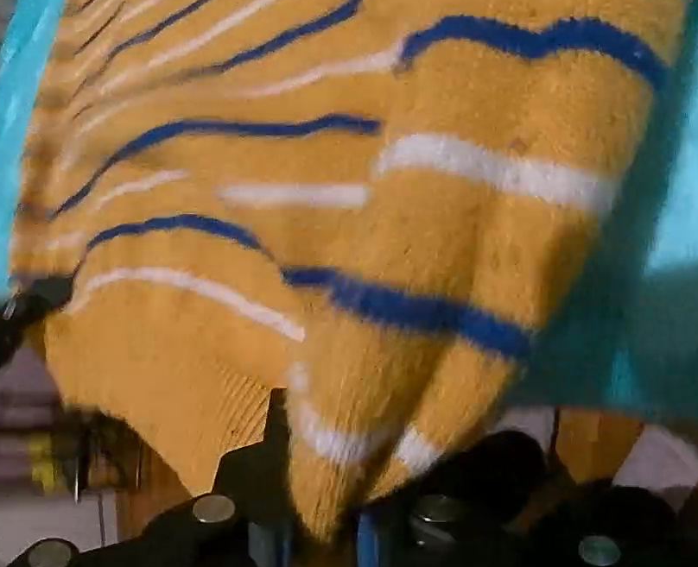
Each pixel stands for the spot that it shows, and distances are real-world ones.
point [439, 543] → point [335, 14] length ... 13.3 centimetres.
camera range to point [471, 530] ... 7.6 centimetres.
point [439, 543] range from camera ... 7.4 centimetres.
depth to point [264, 509] ... 8.1 centimetres.
